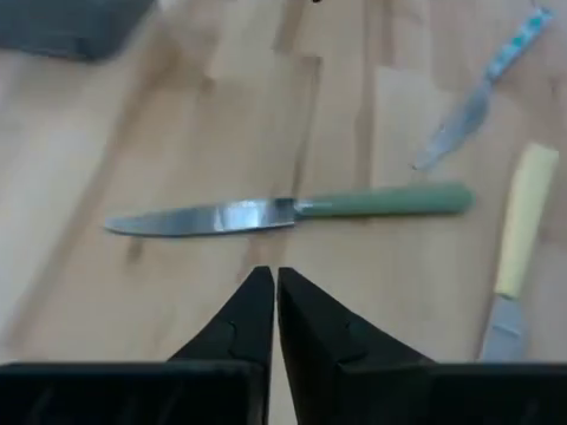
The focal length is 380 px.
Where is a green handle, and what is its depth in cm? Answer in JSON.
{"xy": [445, 198], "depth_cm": 23.0}
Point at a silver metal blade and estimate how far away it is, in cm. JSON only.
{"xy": [252, 214], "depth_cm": 22.9}
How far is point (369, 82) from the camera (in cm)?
29.2
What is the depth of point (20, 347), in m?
0.190
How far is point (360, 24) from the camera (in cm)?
33.2
